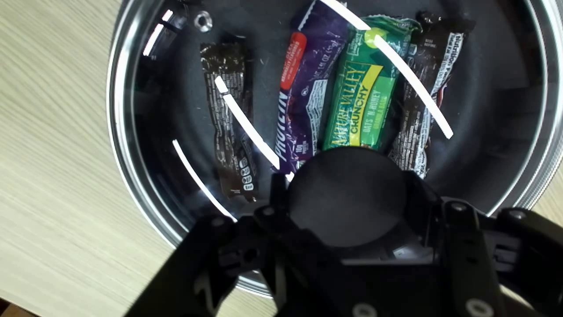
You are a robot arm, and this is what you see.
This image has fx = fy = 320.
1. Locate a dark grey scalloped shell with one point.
I don't see the dark grey scalloped shell anywhere in the frame.
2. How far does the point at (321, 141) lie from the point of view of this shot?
10.3 inches.
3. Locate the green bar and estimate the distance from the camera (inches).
(367, 101), 9.0 inches
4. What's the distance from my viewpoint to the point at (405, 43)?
8.3 inches.
